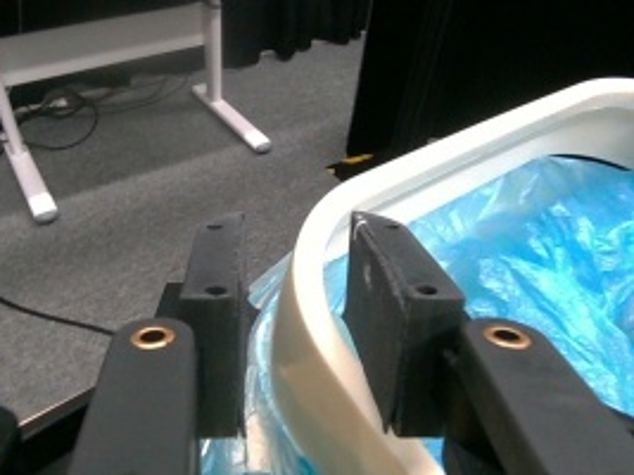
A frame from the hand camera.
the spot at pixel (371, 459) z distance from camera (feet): 0.3
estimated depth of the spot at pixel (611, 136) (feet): 0.6
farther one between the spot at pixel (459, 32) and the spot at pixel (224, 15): spot at pixel (224, 15)
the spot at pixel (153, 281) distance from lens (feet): 4.3
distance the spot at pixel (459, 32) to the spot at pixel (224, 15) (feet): 3.5
